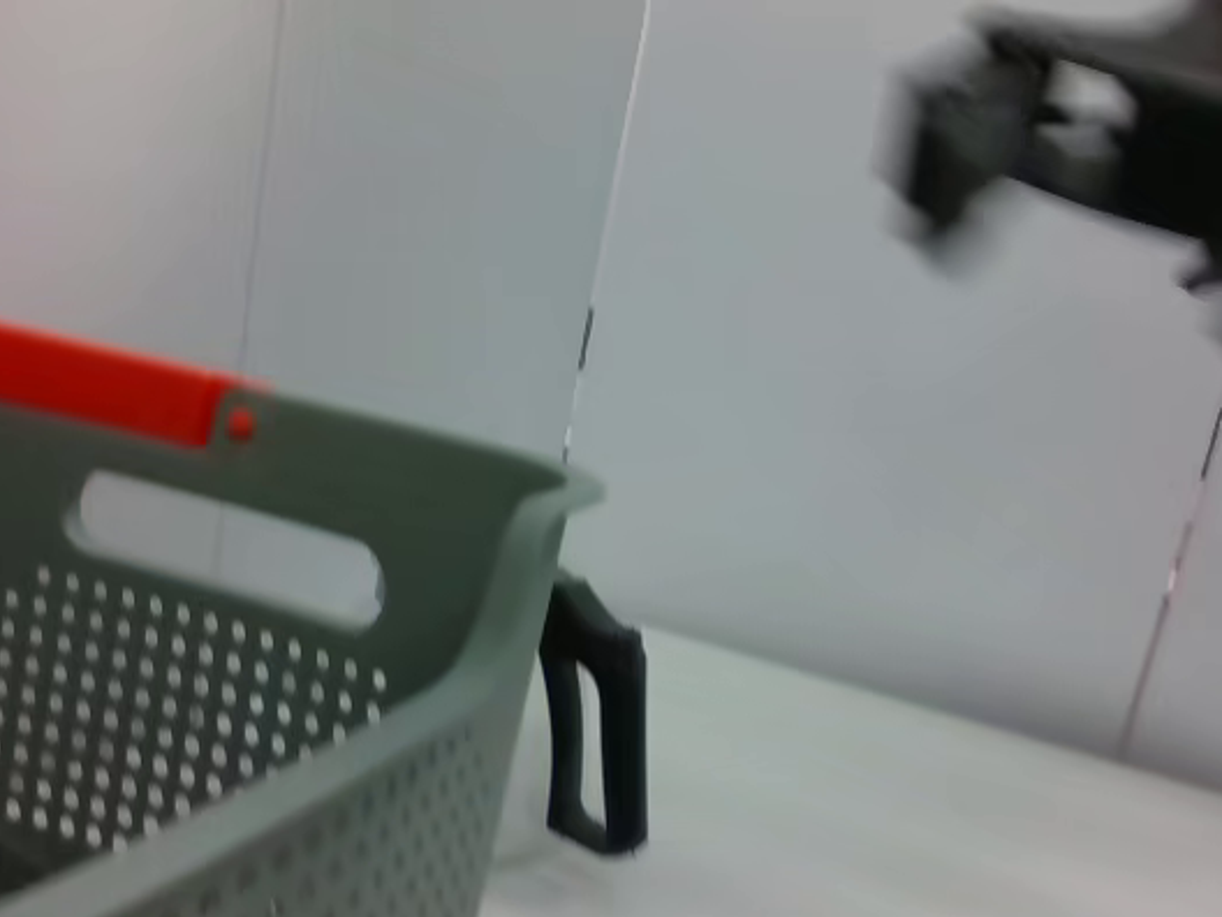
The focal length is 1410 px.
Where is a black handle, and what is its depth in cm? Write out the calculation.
Pixel: (586, 637)
Opposite edges: (591, 588), (595, 852)
Span in pixels = sqrt((595 - 591)^2 + (852 - 588)^2) = 264 px
Physical span: about 10.5 cm
Distance = focal length * physical span / span in pixels = 1410 * 10.5 / 264 = 56.1 cm
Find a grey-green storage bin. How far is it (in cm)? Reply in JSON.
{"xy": [186, 832], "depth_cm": 20.6}
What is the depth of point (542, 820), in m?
0.61
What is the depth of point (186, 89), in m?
0.56
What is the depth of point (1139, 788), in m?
0.80
